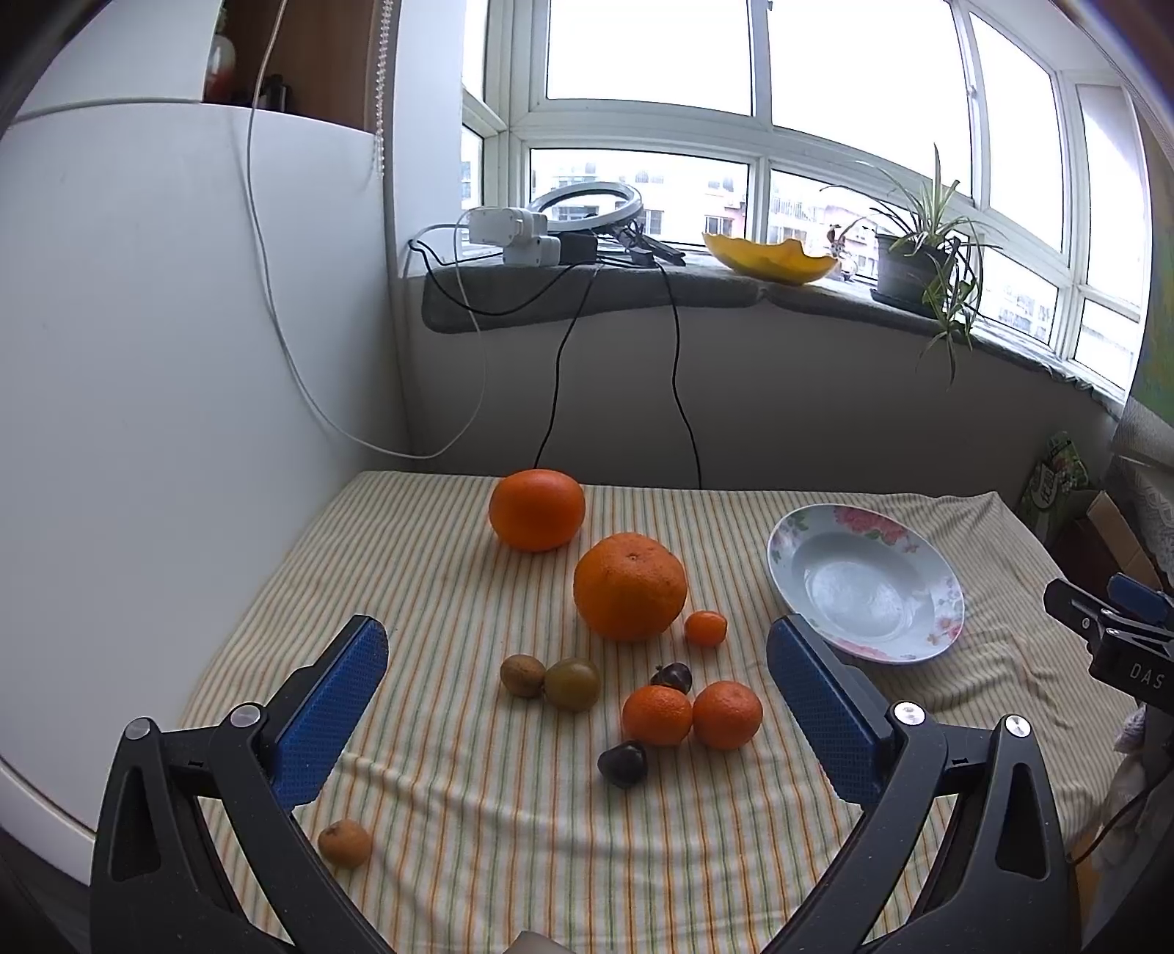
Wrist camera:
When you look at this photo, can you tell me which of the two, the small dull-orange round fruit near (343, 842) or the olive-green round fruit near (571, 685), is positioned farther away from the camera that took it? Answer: olive-green round fruit
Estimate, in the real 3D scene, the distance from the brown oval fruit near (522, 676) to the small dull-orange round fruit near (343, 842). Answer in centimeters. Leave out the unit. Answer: 14.1
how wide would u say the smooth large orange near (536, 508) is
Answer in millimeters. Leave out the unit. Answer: 75
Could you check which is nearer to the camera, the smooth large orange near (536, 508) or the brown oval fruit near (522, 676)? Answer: brown oval fruit
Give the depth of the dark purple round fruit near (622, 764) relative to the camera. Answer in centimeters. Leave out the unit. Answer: 19.3
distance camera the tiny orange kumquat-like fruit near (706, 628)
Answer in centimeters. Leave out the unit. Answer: 27.5
